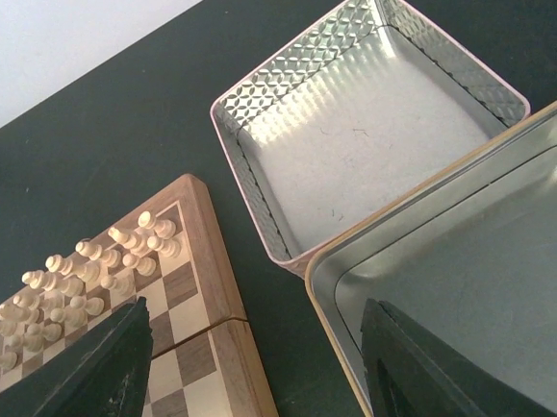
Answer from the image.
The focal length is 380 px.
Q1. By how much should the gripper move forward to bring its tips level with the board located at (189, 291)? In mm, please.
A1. ~158 millimeters

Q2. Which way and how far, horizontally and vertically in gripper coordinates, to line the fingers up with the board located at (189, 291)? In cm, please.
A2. Left 4.9 centimeters; down 12.7 centimeters

